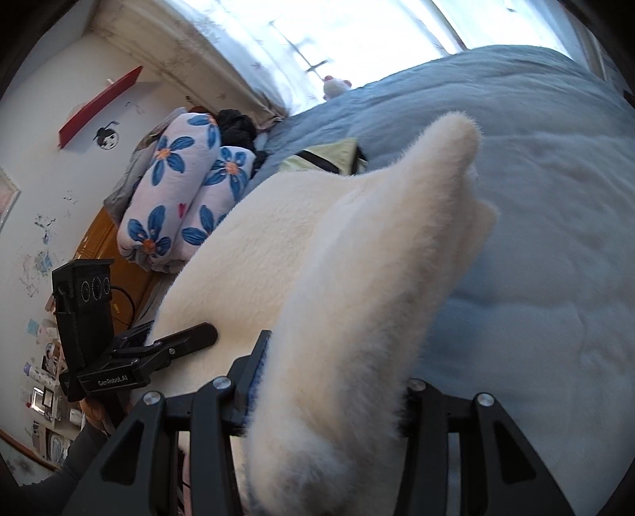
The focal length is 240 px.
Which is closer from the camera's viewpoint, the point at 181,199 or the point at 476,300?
the point at 476,300

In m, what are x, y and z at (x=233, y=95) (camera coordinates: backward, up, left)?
(-1.102, 1.065, 0.509)

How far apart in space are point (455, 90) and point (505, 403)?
71.5cm

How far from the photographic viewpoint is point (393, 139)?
1.622ft

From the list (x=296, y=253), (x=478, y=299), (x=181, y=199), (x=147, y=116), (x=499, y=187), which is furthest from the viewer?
(x=147, y=116)

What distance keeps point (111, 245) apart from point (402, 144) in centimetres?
126.2

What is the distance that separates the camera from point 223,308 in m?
0.163

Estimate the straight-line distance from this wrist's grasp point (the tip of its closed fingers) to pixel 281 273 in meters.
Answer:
0.055

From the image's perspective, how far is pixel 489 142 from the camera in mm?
321

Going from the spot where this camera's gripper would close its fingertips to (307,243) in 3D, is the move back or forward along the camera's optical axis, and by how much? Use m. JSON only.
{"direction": "forward", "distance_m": 0.038}

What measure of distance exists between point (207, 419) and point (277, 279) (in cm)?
10.8

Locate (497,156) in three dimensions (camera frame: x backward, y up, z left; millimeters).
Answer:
(-300, 203, -311)

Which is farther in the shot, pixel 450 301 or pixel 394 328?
pixel 450 301

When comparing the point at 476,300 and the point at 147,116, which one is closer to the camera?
the point at 476,300

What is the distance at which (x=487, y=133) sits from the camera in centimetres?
33.2

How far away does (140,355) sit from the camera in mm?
134

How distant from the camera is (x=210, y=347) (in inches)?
6.33

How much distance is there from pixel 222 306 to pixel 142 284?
3.915 feet

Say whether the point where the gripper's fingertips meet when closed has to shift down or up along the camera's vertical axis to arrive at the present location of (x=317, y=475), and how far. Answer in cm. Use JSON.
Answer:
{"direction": "down", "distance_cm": 2.7}

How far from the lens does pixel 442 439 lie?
0.051 metres

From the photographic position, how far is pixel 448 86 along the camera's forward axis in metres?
0.471

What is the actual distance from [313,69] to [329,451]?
1.491m

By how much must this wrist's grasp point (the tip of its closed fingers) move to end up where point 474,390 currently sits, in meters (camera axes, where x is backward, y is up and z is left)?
(-0.062, -0.084, -0.160)

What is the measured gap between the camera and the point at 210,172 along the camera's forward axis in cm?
85.0

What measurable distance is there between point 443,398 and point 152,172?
3.094 ft

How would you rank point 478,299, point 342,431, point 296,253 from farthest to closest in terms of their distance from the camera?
point 478,299 > point 296,253 > point 342,431

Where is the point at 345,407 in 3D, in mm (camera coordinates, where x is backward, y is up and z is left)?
(-68, -42, -9)
